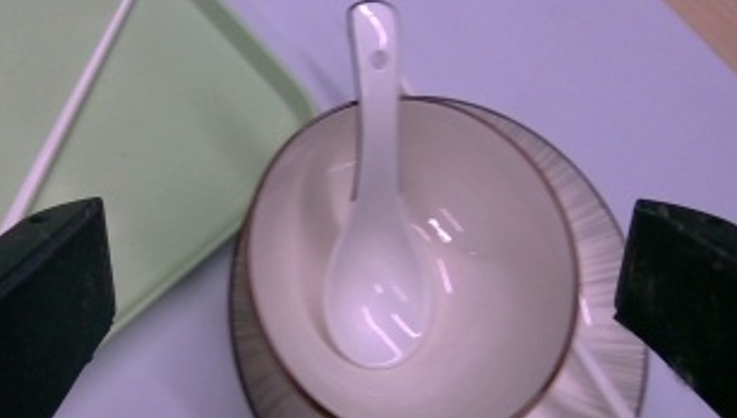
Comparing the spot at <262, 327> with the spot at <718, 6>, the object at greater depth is the spot at <718, 6>.
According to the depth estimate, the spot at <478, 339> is 8 inches from the camera.
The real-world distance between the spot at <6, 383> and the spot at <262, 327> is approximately 4 inches.
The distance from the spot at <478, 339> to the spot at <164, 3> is 8 inches.
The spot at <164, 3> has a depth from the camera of 10 inches.
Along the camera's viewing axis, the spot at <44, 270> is 3 inches out.
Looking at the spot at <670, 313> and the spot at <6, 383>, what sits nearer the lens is the spot at <6, 383>.
